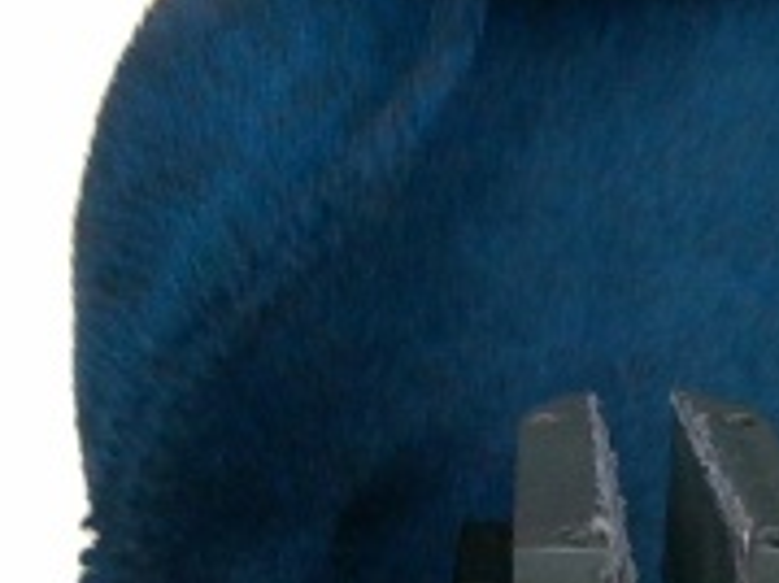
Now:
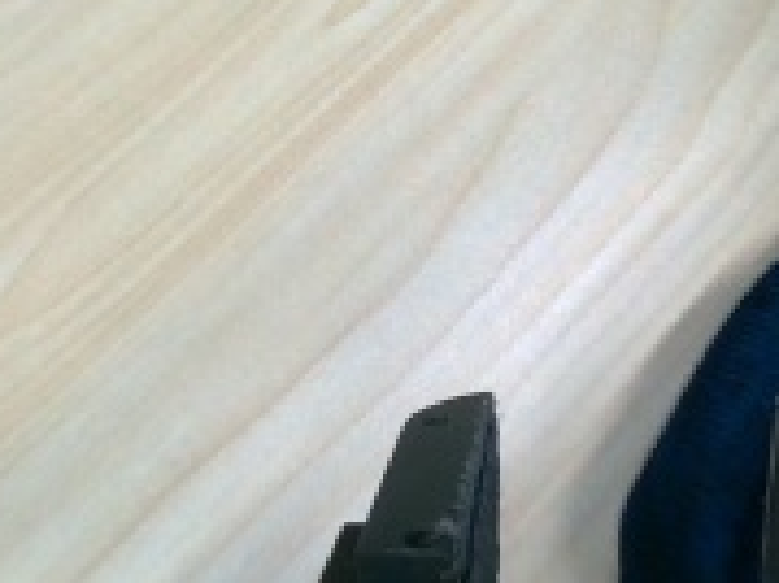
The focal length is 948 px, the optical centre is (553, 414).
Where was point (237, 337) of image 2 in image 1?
out of view
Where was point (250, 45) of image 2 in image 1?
out of view
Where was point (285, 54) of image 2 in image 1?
out of view
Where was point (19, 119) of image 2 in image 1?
out of view
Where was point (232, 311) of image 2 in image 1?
out of view
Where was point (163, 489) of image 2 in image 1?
out of view
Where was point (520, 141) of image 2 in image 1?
out of view
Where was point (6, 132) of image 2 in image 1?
out of view
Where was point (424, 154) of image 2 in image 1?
out of view
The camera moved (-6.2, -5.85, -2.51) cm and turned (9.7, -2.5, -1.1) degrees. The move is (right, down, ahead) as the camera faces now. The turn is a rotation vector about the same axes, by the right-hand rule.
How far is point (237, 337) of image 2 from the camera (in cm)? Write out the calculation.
Match in image 1: out of view, so can't triangulate
Depth by eye: about 18.7 cm
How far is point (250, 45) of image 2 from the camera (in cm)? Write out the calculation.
Match in image 1: out of view, so can't triangulate
Depth by eye: about 21.5 cm
